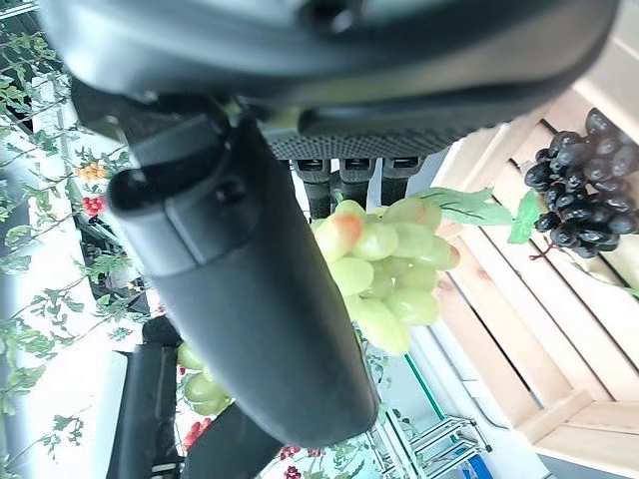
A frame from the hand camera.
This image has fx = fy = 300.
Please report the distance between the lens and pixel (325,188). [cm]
Around 16.0 centimetres
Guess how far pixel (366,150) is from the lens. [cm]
Around 8.6 centimetres
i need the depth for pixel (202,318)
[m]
Around 0.063 metres
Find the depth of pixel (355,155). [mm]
Around 91 millimetres
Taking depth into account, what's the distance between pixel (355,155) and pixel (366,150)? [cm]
Around 0.6 centimetres
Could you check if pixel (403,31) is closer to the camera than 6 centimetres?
Yes
